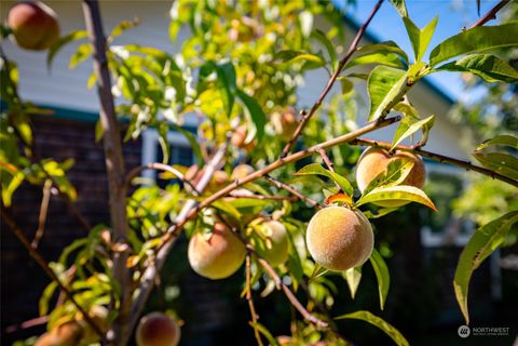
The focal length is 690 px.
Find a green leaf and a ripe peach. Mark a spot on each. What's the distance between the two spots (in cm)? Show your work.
Green leaf: pixel (397, 196), depth ≈ 57.1 cm
Ripe peach: pixel (380, 164), depth ≈ 63.7 cm
Offset in the image plane ≈ 2.7 cm
Depth offset = 63.7 - 57.1 = 6.6 cm
Straight-line distance = √(offset in the image plane² + depth offset²) = √(2.7² + 6.6²) = 7.1 cm
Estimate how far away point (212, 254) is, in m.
0.79
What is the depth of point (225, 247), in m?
0.79
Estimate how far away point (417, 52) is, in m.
0.59
